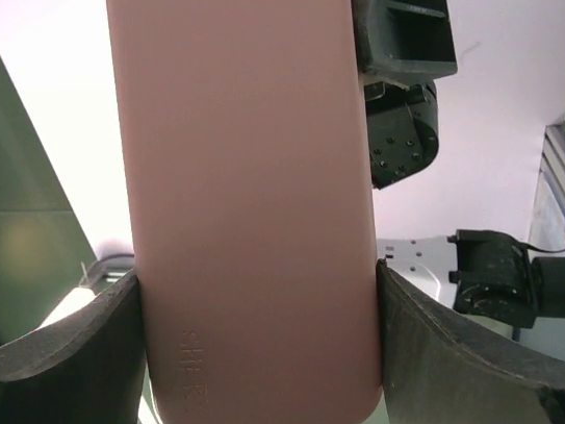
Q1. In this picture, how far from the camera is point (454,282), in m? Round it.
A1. 0.45 metres

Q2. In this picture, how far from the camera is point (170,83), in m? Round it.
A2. 0.12 metres

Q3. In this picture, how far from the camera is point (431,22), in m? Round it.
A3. 0.18 metres

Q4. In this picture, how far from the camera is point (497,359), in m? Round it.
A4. 0.07 metres

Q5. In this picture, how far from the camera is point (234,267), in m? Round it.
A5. 0.12 metres

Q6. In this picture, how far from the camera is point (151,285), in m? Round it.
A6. 0.12 metres

